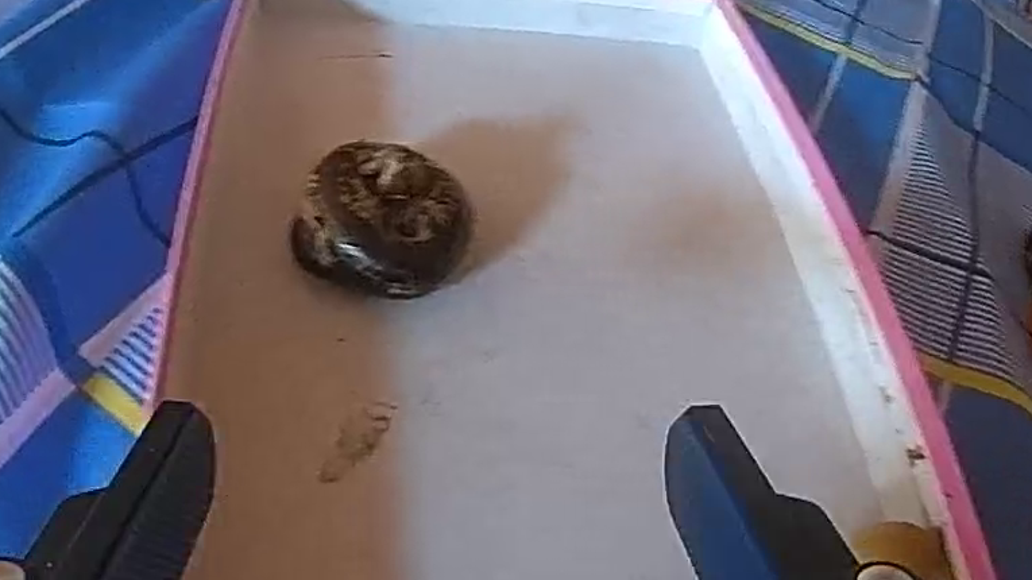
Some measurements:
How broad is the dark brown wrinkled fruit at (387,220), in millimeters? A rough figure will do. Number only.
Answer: 46
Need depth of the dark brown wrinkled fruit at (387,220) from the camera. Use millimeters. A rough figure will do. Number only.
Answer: 215
